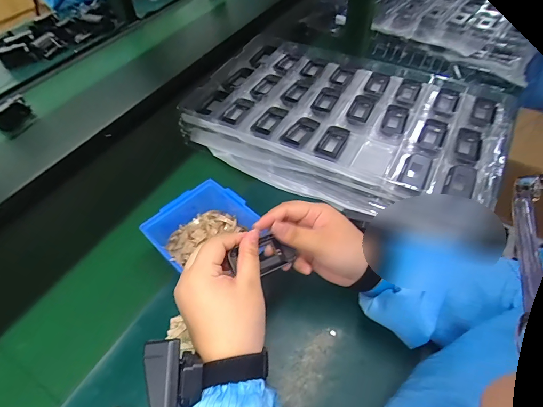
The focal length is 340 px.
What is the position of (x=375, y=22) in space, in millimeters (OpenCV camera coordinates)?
(233, -404, 756)

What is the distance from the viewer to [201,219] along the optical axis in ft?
1.619

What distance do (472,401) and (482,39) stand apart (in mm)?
689

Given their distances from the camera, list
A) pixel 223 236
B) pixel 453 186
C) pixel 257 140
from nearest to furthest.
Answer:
1. pixel 223 236
2. pixel 453 186
3. pixel 257 140

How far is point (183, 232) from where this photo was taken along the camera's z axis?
47.6 cm

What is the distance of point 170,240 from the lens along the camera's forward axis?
1.599 feet

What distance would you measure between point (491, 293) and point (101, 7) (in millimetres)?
1216

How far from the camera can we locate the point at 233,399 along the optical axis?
10.11 inches

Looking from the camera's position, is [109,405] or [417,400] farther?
[109,405]

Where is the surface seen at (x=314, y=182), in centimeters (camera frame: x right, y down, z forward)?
(6.7, -3.2, 53.2)

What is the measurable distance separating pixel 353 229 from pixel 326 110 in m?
0.278

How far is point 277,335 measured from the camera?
0.415m

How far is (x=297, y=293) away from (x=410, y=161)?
249 millimetres

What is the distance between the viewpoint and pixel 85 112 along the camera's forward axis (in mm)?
1003

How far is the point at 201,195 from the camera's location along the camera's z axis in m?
0.492

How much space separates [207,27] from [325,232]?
1.087 m

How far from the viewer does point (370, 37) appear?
0.767 meters

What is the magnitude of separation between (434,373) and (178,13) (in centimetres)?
118.6

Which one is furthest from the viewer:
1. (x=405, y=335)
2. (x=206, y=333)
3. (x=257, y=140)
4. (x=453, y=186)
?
(x=257, y=140)

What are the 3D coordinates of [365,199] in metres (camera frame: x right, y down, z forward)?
(0.139, -0.006, 0.501)

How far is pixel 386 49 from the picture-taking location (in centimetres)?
77.0

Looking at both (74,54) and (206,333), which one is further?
(74,54)
